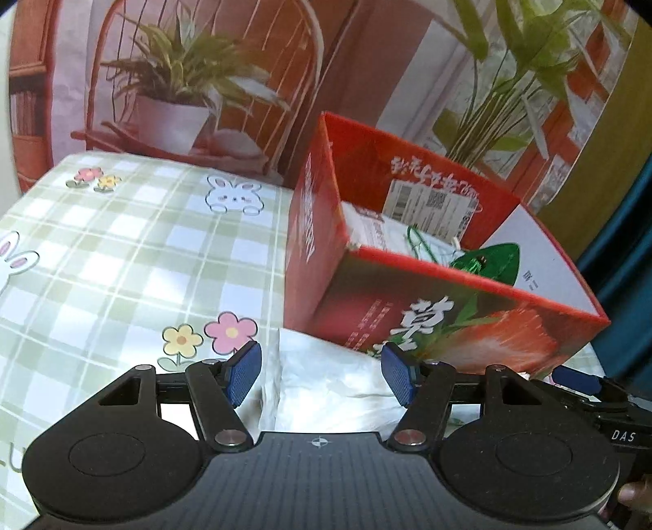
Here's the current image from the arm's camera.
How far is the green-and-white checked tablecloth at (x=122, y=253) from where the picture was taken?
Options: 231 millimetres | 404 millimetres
231 millimetres
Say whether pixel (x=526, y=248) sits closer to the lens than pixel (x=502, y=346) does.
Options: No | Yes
No
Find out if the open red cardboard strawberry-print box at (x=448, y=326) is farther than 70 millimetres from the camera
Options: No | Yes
Yes
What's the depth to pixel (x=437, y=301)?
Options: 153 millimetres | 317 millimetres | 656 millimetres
153 millimetres
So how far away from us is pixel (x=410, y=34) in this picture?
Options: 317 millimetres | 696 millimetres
317 millimetres
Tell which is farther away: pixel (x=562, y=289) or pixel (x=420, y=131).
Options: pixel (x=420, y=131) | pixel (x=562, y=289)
pixel (x=420, y=131)
